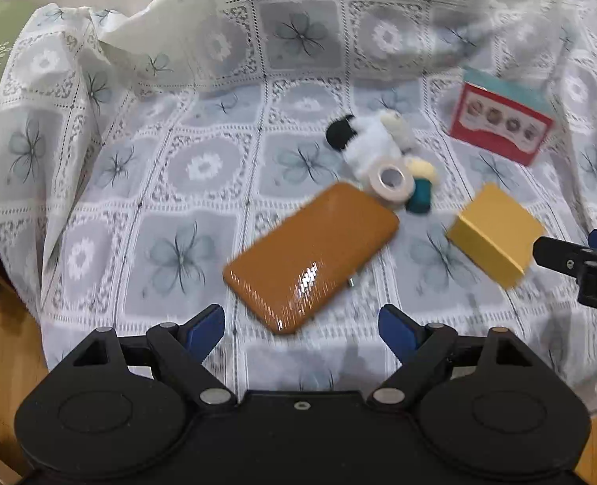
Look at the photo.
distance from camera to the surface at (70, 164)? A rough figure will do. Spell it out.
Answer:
Two hundred sixty-eight millimetres.
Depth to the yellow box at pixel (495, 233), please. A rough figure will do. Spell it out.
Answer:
Two hundred twenty-six millimetres.
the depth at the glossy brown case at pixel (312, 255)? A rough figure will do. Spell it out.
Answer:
Two hundred thirty-five millimetres.
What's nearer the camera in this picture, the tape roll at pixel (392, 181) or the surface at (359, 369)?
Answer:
The surface at (359, 369).
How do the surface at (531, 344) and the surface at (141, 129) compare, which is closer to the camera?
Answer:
The surface at (531, 344).
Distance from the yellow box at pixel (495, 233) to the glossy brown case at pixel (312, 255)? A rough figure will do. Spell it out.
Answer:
One hundred seventy-one millimetres.
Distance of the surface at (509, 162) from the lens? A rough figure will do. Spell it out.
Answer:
Three hundred thirty-one millimetres.
